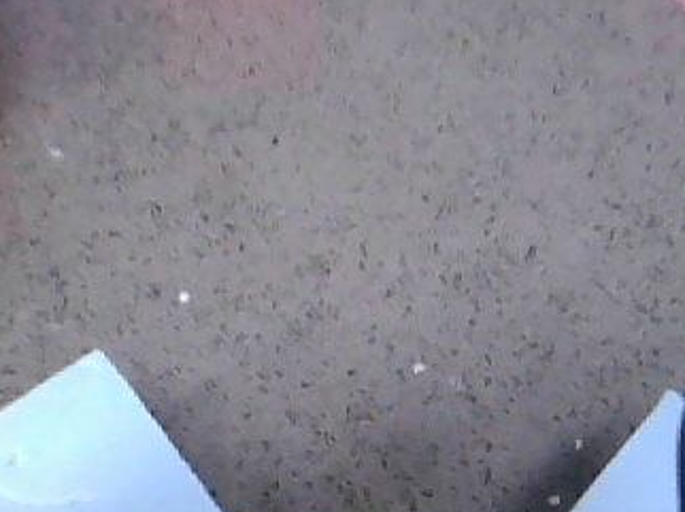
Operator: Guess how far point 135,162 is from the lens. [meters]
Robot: It's about 0.333 m away.
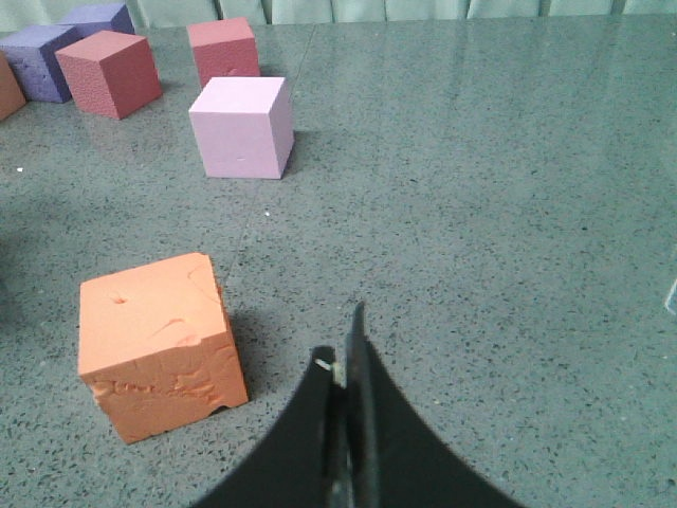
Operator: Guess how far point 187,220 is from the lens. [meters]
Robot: It's about 0.391 m away.
